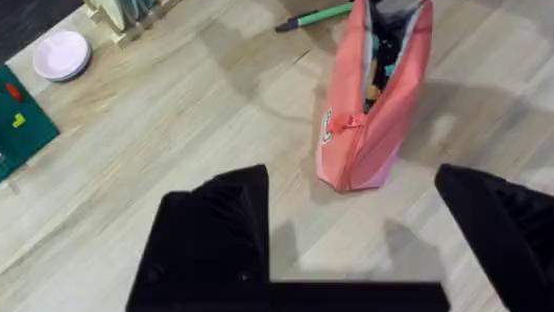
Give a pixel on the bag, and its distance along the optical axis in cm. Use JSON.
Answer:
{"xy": [371, 116], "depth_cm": 36.7}

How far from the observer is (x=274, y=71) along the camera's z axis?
499mm

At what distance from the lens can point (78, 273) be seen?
0.430 metres

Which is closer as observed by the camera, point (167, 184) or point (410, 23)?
point (410, 23)

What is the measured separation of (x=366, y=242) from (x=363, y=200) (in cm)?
4.6

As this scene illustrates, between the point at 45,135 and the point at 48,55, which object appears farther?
the point at 48,55

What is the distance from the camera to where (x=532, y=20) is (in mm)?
492

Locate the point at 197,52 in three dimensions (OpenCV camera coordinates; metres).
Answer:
(-0.110, -0.144, 0.522)

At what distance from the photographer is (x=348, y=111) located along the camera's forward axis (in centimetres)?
37.3

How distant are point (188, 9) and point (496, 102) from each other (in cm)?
42.8

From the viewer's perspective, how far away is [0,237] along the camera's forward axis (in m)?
0.453

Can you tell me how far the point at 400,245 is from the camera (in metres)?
0.411

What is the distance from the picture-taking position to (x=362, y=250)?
41.2 cm

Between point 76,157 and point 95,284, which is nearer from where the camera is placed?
point 95,284

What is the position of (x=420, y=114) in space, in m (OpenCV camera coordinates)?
(0.173, -0.050, 0.461)

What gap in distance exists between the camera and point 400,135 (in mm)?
411

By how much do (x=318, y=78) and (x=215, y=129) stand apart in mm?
148

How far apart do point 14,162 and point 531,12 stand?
698 mm
